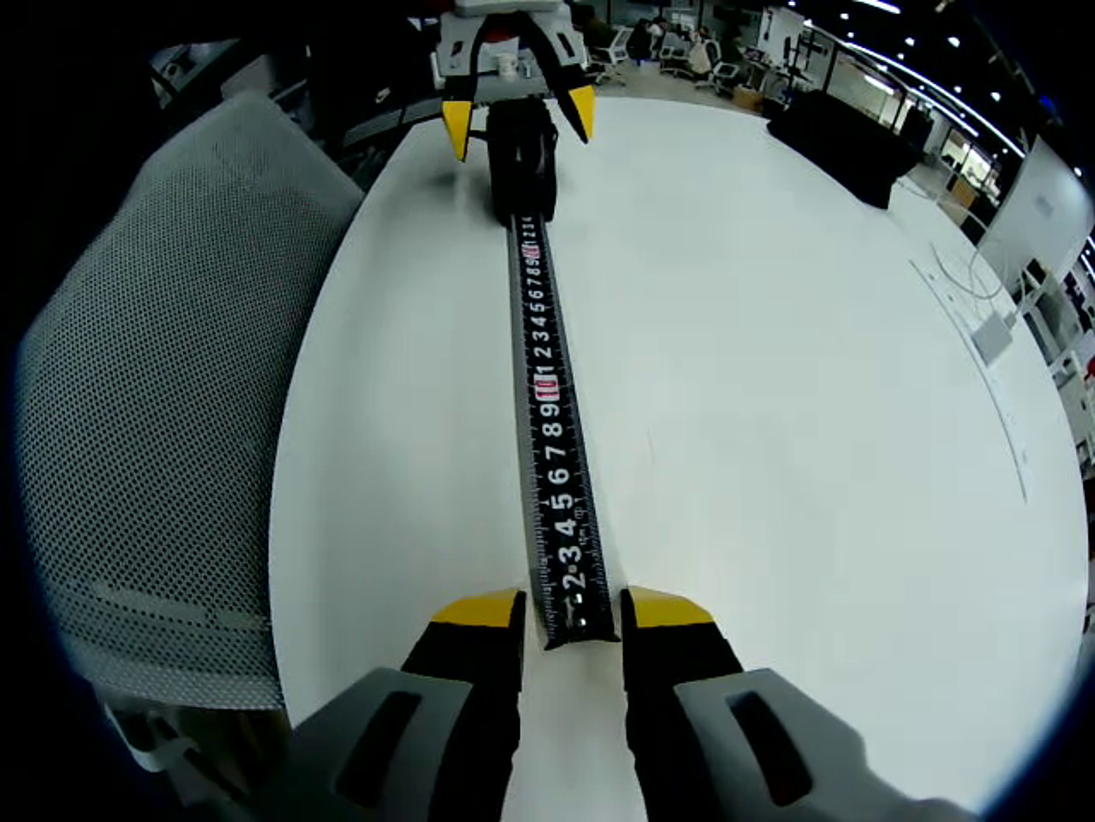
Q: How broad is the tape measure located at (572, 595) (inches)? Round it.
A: 1 inch
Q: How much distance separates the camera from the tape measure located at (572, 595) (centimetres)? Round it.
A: 12 centimetres
